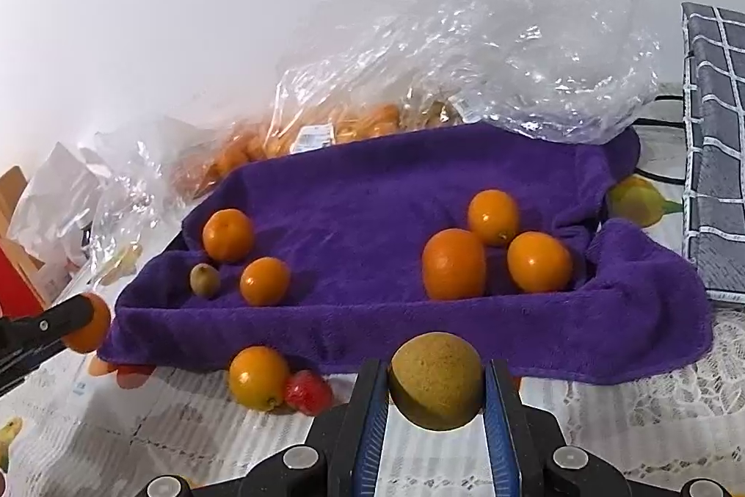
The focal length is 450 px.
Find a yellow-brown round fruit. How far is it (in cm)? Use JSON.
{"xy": [436, 379], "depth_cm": 11.2}
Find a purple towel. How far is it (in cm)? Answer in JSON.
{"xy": [383, 213], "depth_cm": 34.0}
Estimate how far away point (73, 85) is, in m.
0.568
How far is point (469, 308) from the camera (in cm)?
19.5
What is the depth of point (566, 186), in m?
0.301
